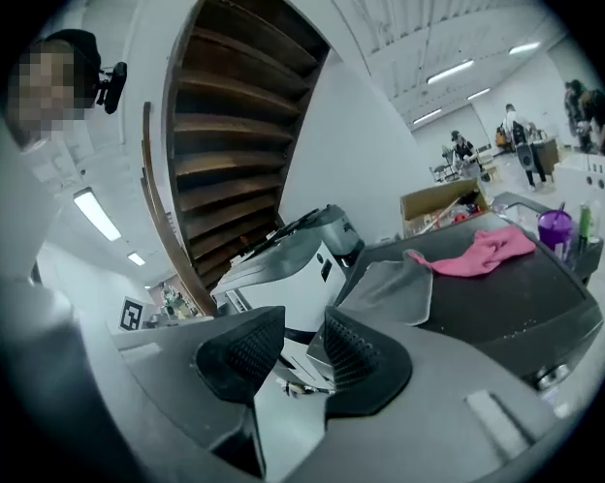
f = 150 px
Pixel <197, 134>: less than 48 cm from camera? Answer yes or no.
no

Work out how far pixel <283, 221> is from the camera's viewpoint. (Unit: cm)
It's about 202.0 cm away.

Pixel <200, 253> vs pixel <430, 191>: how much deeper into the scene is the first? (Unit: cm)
by 56.1 cm

